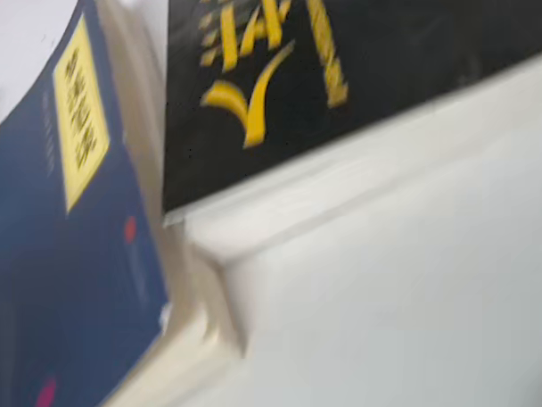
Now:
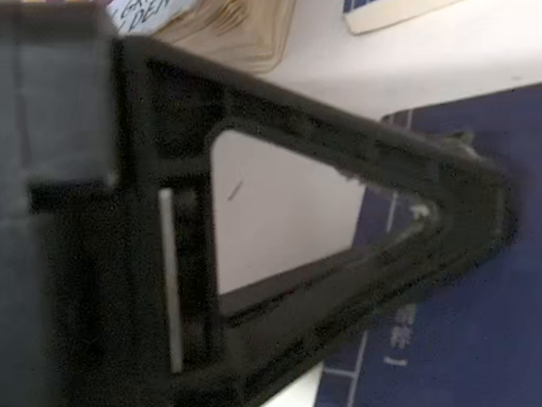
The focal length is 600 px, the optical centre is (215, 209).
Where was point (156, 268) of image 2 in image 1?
out of view
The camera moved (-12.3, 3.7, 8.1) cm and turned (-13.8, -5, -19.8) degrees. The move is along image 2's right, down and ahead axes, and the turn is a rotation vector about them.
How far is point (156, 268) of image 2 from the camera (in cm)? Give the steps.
Match in image 1: out of view, so can't triangulate
Depth ≈ 8.8 cm
